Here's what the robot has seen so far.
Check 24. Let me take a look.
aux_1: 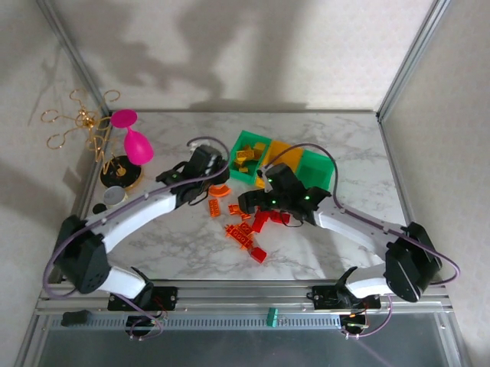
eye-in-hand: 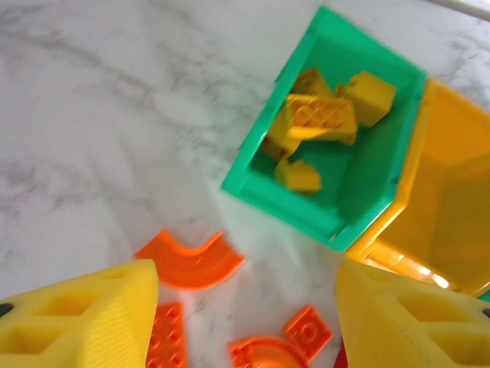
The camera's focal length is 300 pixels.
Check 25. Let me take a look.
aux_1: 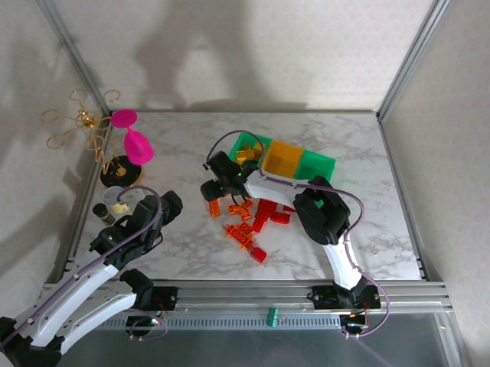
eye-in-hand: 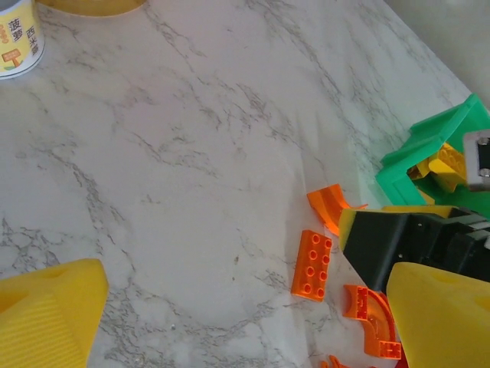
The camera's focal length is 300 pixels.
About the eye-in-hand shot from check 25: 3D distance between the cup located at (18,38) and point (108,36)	8 cm
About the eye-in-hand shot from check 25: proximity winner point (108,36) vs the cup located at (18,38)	the cup located at (18,38)
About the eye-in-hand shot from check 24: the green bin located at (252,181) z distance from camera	24 cm
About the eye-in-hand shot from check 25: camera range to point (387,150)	40 cm
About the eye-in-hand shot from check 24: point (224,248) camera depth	25 cm
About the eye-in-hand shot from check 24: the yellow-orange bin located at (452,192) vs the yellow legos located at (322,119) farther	the yellow-orange bin
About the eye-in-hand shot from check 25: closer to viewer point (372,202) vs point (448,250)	point (448,250)
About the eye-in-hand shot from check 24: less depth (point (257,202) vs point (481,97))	point (257,202)
